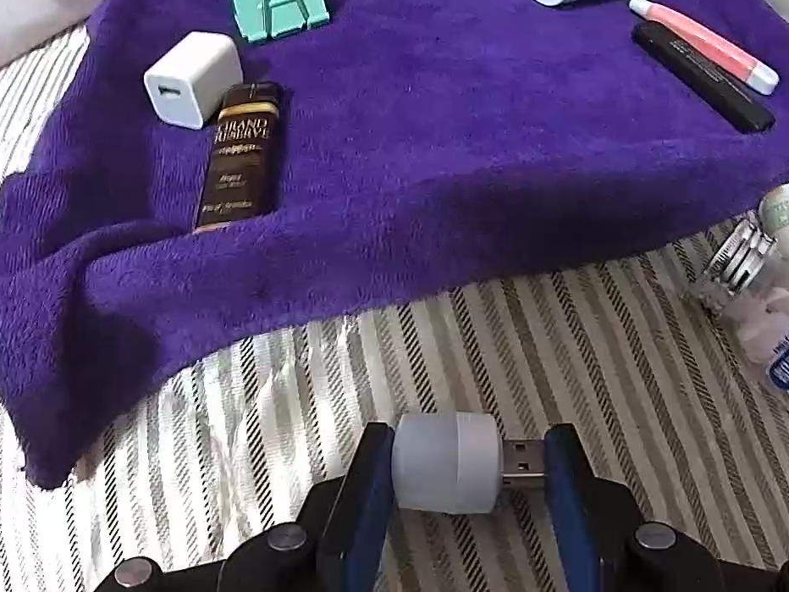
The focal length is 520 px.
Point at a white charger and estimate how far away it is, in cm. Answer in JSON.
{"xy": [191, 80], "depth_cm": 15.2}
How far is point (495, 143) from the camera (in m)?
0.178
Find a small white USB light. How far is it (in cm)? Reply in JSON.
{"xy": [452, 461], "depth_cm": 10.4}
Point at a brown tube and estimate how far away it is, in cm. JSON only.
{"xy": [242, 168], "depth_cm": 15.0}
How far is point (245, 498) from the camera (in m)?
0.118
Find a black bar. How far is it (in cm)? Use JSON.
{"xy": [702, 79], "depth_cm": 20.2}
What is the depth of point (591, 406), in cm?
13.8
